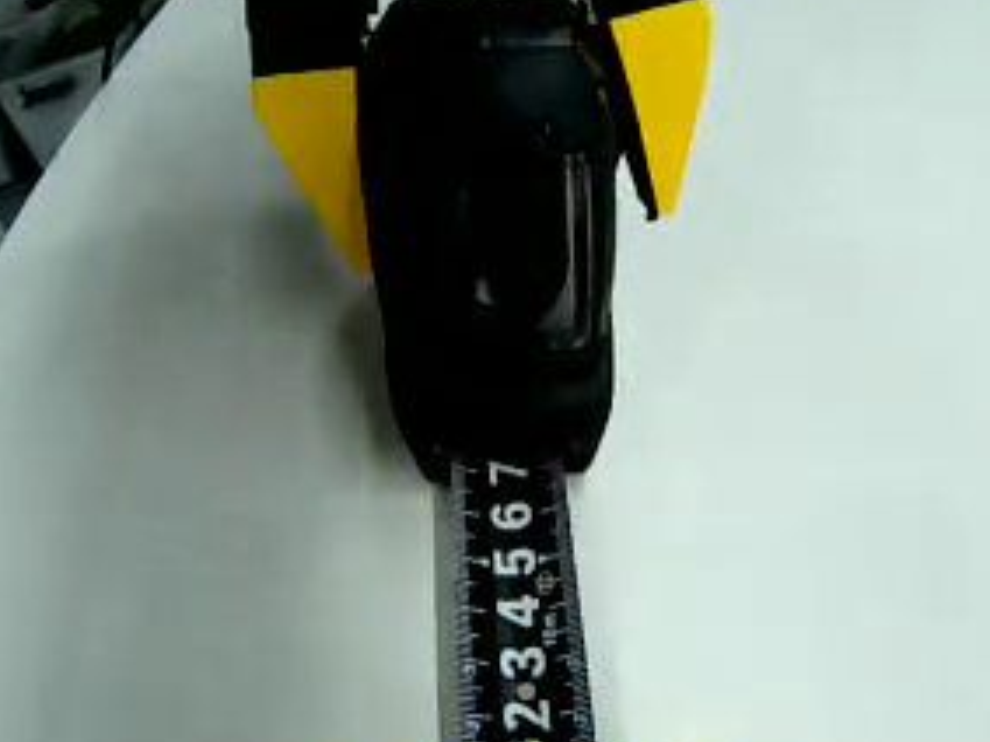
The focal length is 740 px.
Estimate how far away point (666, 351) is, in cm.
19.1
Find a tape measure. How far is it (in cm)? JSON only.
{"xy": [522, 677], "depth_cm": 12.6}
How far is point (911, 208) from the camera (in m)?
0.229
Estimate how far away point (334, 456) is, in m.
0.172
